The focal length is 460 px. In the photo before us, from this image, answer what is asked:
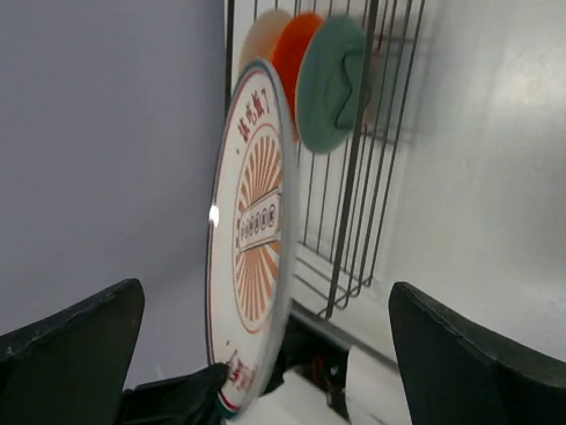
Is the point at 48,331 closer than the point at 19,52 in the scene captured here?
Yes

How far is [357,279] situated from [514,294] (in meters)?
0.227

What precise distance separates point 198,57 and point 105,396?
2.643 feet

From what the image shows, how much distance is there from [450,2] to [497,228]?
0.232 meters

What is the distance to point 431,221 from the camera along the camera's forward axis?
0.522 meters

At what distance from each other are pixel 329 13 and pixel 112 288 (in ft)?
1.803

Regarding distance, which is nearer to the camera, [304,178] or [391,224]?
[391,224]

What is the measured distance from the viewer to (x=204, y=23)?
0.834 m

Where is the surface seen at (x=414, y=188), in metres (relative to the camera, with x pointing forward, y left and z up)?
(0.534, -0.154, 0.028)

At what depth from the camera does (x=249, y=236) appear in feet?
0.779

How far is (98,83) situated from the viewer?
75.8 cm

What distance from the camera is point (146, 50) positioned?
2.589ft

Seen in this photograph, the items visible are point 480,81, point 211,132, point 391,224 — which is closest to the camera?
point 480,81

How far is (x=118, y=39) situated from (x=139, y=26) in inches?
1.73

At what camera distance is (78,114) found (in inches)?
29.53

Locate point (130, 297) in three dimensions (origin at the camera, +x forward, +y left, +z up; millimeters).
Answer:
(137, 47, -26)

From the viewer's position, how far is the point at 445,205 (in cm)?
50.4

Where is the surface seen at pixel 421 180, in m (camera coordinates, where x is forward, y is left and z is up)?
(0.524, -0.160, 0.037)

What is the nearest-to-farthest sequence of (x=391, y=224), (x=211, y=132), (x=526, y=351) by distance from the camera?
(x=526, y=351), (x=391, y=224), (x=211, y=132)

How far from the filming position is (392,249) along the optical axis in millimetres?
576

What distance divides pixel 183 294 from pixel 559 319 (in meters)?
0.706

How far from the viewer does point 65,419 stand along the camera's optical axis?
0.312 feet

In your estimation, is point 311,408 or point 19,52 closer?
point 19,52
